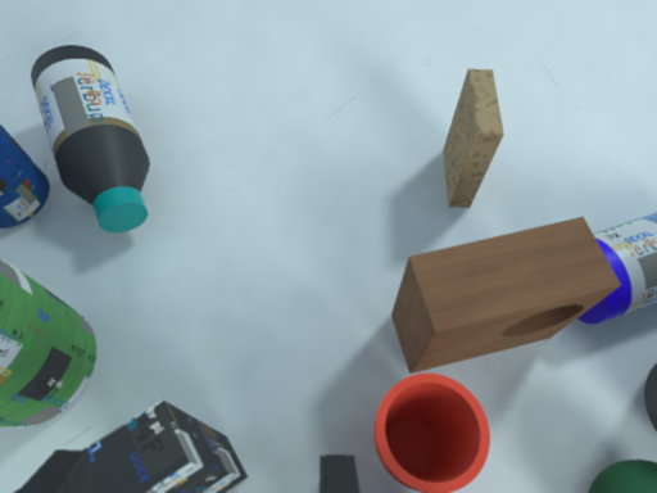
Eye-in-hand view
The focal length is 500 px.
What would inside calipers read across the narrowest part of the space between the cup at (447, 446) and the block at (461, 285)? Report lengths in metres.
0.015
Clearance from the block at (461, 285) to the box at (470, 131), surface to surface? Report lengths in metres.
0.061
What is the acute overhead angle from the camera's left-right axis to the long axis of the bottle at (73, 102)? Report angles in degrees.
64
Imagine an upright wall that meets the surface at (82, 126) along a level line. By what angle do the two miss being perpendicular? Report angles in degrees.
1
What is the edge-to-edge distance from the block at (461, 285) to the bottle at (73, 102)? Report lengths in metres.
0.166
